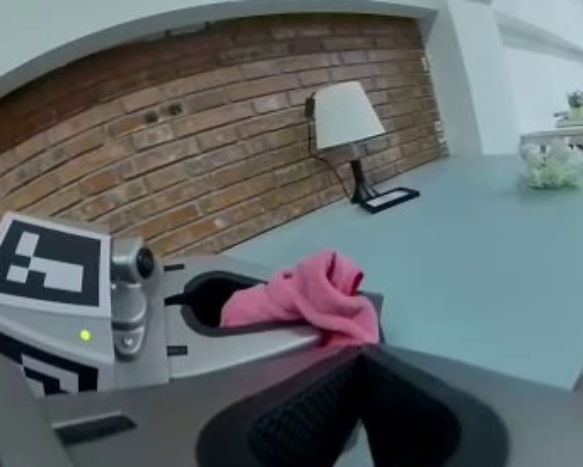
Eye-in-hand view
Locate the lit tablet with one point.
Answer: The camera can't see the lit tablet from here.
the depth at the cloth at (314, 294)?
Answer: about 158 mm
